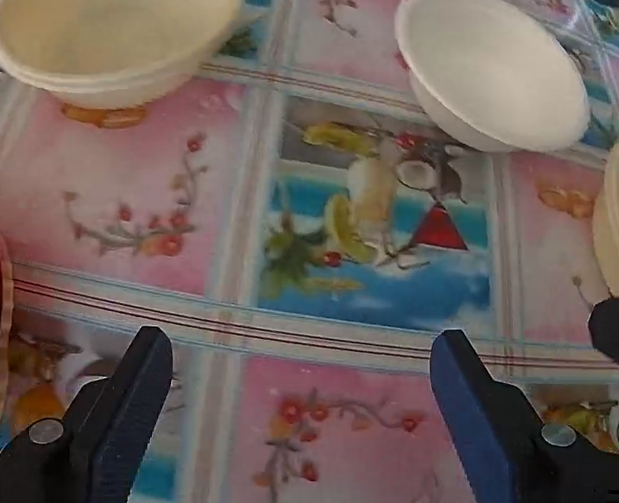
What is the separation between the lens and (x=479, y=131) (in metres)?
0.228

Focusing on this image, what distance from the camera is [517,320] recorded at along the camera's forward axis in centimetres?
24.3

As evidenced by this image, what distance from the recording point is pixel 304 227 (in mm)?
240

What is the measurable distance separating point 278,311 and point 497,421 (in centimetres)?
14.9

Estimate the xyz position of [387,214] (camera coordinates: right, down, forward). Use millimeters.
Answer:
(41, -19, 252)

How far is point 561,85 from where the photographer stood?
269 mm

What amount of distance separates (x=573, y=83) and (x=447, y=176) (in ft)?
0.358

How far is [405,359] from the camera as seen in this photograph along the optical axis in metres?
0.223

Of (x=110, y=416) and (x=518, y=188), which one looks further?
(x=518, y=188)

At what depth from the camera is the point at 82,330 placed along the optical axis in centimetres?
19.9

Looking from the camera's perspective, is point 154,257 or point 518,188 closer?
point 154,257

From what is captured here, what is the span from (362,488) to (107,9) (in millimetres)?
310

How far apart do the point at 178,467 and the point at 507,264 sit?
197mm

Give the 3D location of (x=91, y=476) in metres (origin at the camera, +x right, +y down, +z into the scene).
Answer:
(-0.034, 0.036, 0.065)

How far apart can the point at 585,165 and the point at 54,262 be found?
1.096ft

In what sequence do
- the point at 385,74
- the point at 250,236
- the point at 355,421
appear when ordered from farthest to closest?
the point at 385,74 > the point at 250,236 > the point at 355,421

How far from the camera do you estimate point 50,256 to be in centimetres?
20.8

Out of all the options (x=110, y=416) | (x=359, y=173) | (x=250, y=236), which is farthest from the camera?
(x=359, y=173)

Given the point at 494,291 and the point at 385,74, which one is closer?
the point at 494,291

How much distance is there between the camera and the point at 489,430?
0.079 meters

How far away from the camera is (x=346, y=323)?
0.225 m

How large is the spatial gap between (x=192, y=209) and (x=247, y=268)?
0.040 m

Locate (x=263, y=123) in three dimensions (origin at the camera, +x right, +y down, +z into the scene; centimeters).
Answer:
(-2.5, -7.0, 25.8)
